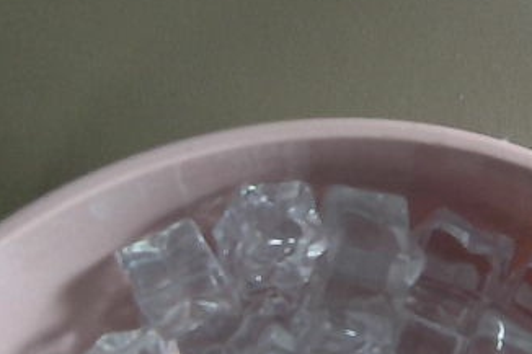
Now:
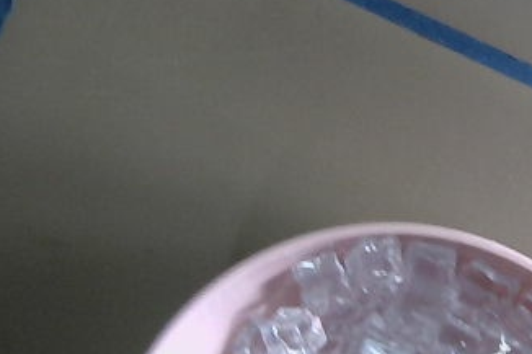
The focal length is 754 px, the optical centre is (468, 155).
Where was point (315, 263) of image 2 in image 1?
[159, 241]
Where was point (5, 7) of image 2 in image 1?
out of view
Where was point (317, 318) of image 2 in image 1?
[171, 344]
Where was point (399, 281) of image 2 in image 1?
[314, 255]
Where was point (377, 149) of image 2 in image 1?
[250, 67]
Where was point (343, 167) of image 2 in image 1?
[194, 100]
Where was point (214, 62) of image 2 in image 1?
out of view
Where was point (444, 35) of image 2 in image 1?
out of view
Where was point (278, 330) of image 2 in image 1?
out of view
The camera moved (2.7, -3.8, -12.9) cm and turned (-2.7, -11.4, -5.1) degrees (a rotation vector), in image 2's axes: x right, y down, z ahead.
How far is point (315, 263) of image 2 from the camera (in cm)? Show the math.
In image 1: (159, 241)
Lens distortion: small
With the camera's turn undone = (159, 241) rotated by (2.7, 11.4, 5.1) degrees = (319, 182)
Parallax in y = 182 − 263 = -81 px
Pixels from centre = 182 − 155 = 27 px
Depth = (focal length × move down − pixels from centre × move ahead) / parallax = (754 × (-3.8) − 27 × (-12.9)) / (-81) = (-2865.2 − (-348.3)) / (-81) = -2516.9 / (-81) = 31.1 cm
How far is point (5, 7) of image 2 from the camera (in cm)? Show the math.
In image 1: out of view, so can't triangulate
Estimated depth ≈ 36.3 cm
